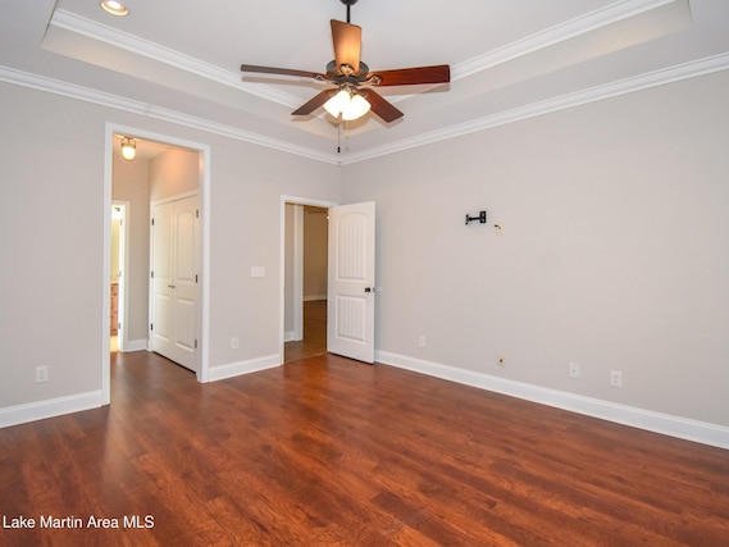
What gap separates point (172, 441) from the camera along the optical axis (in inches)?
105

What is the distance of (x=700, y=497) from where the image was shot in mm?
2097

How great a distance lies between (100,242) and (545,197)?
411 cm

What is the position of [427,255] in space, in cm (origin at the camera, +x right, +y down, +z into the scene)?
(74, -21, 436)

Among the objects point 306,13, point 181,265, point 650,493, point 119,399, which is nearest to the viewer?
point 650,493

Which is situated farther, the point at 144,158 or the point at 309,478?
the point at 144,158

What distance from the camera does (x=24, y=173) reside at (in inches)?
115

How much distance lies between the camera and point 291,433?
281cm

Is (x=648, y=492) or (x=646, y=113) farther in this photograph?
(x=646, y=113)

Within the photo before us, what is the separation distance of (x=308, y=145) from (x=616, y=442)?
436cm

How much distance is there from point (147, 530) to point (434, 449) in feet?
5.79

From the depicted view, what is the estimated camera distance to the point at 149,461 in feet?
7.85

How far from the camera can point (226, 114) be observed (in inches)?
147

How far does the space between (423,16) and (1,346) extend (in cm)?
407

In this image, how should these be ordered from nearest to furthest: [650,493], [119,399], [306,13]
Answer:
[650,493] < [306,13] < [119,399]

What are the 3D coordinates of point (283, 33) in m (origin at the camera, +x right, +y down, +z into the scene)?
(-0.64, -1.89, 2.89)

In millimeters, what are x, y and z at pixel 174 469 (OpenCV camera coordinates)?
(-1198, 1239, 2312)

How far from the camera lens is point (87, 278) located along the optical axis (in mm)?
3238

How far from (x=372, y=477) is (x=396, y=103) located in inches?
135

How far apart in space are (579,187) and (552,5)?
1.43m

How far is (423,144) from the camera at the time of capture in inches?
172

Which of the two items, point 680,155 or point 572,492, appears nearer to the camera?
point 572,492

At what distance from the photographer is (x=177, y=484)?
7.07ft
